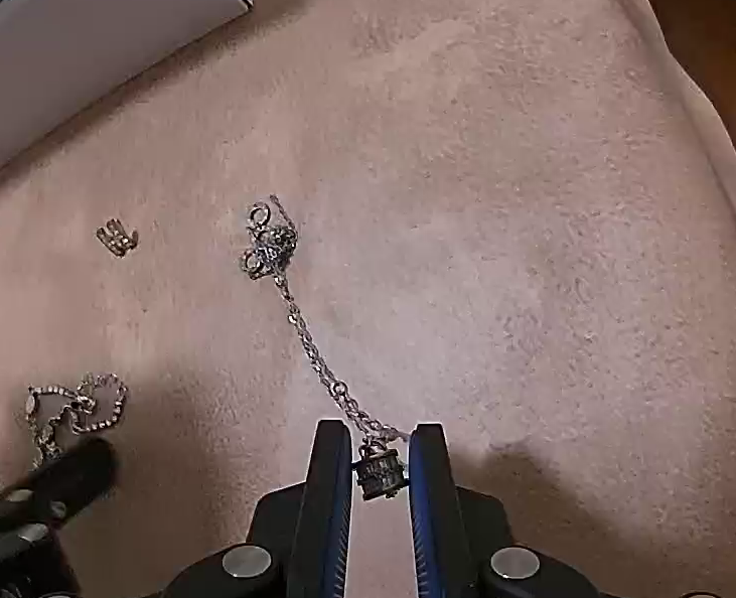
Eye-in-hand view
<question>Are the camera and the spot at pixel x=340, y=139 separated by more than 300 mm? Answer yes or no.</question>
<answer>No.</answer>
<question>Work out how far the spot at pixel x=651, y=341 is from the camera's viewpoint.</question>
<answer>13.8 cm.</answer>
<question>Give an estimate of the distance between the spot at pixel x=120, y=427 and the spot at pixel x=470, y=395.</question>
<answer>11.9 cm.</answer>
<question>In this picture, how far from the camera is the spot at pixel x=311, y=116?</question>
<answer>19.0 cm.</answer>
